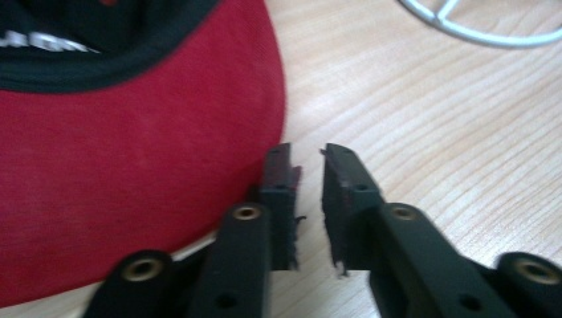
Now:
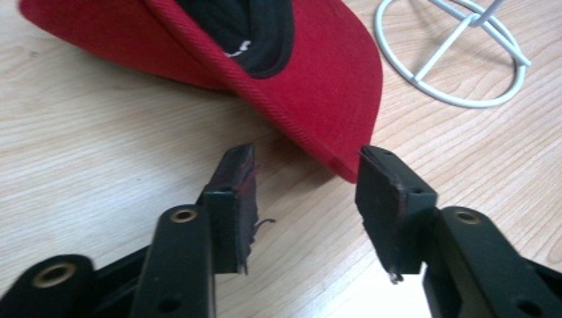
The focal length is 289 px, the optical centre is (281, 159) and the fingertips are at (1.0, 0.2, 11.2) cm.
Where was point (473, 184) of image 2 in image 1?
[529, 137]
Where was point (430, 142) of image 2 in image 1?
[463, 89]
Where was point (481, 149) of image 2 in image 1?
[535, 94]
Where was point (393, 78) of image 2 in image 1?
[409, 23]
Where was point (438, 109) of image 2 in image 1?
[470, 52]
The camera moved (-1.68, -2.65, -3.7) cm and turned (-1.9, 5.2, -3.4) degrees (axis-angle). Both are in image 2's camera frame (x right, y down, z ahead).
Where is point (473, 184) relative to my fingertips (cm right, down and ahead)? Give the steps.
Same point in image 1: (529, 137)
Lens distortion: small
Corrected for the turn = (529, 137) rotated by (1.9, -5.2, 3.4) degrees = (488, 142)
Parallax in y = 142 - 184 = -42 px
Pixels from centre = 142 - 159 = -17 px
Depth = (focal length · move down - pixels from centre · move ahead) / parallax = (289 · (-2.65) - (-17) · (-3.7)) / (-42) = (-765.85 - 62.9) / (-42) = -828.75 / (-42) = 19.7 cm
Right of the camera ≈ 13.3 cm
Down from the camera ≈ 1.8 cm
Offset = (right, down, depth) - fingertips = (13.3, 1.8, 19.7) - (1.0, 0.2, 11.2) = (12.3, 1.6, 8.5) cm
Between the fingers? no
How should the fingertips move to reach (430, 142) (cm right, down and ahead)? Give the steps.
Same point in image 1: (463, 89)
Lens distortion: small
Corrected for the turn = (463, 89) rotated by (1.9, -5.2, 3.4) degrees = (433, 92)
Parallax in y = 92 - 142 = -50 px
Pixels from centre = 92 - 159 = -67 px
Depth = (focal length · move down - pixels from centre · move ahead) / parallax = (289 · (-2.65) - (-67) · (-3.7)) / (-50) = (-765.85 - 247.9) / (-50) = -1013.75 / (-50) = 20.3 cm
Right of the camera = (x - centre x) · depth / focal length = (430 - 281) · 20.3 / 289 = 10.5 cm
Down from the camera = (y - centre y) · depth / focal length = (142 - 159) · 20.3 / 289 = -1.2 cm
Offset = (right, down, depth) - fingertips = (10.5, -1.2, 20.3) - (1.0, 0.2, 11.2) = (9.5, -1.4, 9.1) cm
Between the fingers? no
